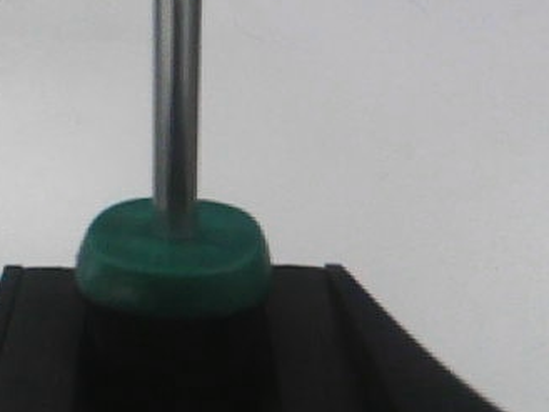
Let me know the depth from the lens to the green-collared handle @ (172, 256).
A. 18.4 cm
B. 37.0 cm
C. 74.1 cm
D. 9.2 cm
D.
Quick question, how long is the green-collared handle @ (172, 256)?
2.2 cm
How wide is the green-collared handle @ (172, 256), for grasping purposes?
1.2 cm
